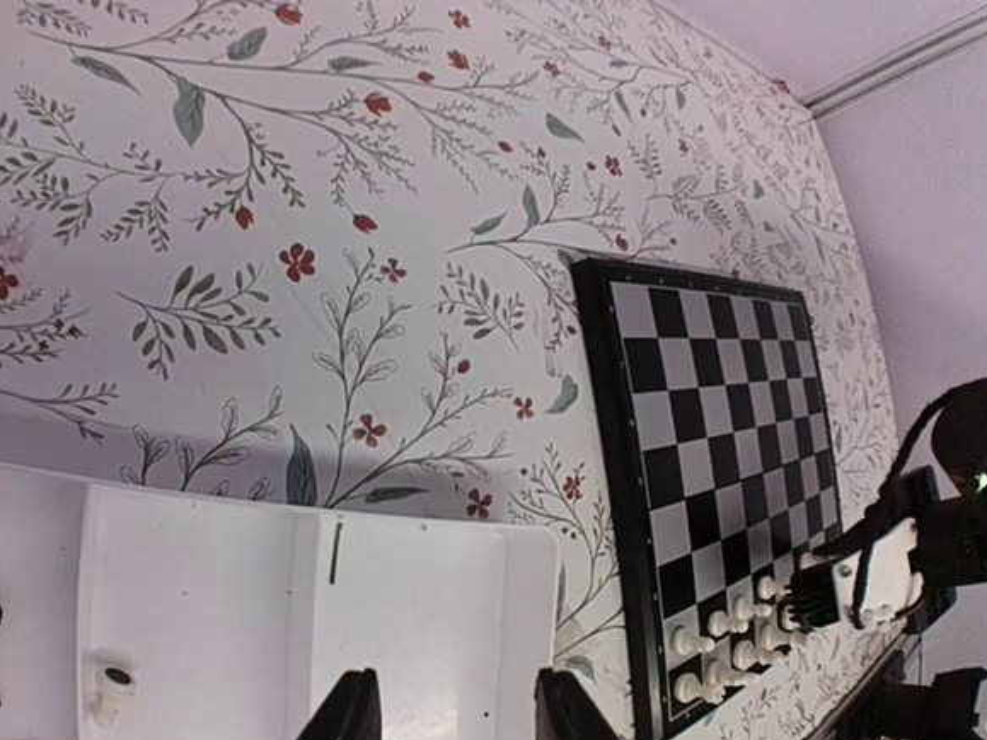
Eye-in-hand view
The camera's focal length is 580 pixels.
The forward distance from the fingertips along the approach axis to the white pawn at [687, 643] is 14 centimeters.
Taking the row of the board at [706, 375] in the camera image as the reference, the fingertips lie below it.
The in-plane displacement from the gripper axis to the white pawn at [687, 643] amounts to 13 centimeters to the right and 16 centimeters down.
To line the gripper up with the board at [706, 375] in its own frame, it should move 16 centimeters to the right and 5 centimeters down.
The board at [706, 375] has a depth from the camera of 35 centimeters.
